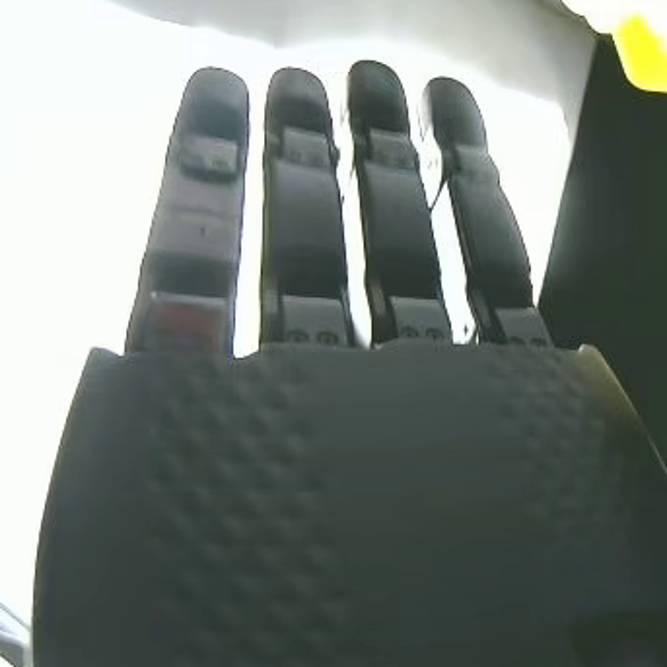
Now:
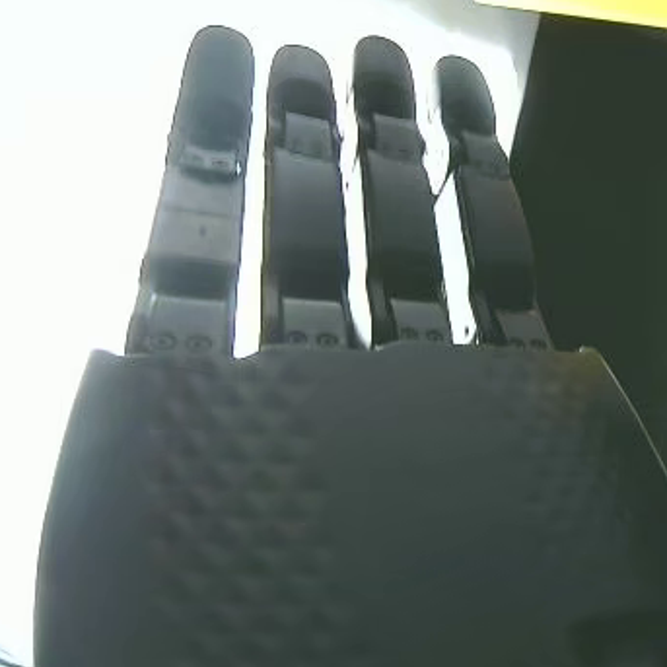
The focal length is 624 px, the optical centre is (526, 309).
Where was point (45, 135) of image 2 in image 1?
[153, 191]
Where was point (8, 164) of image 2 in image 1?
[120, 217]
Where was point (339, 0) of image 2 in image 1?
[410, 66]
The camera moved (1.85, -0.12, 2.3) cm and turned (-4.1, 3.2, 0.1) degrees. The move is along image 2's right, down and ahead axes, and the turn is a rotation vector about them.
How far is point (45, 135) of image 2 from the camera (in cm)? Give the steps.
Match in image 1: (153, 191)
Lens distortion: too large to triangulate
Depth ≈ 34.2 cm
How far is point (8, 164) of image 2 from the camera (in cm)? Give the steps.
Match in image 1: (120, 217)
Lens distortion: too large to triangulate
Depth ≈ 33.2 cm
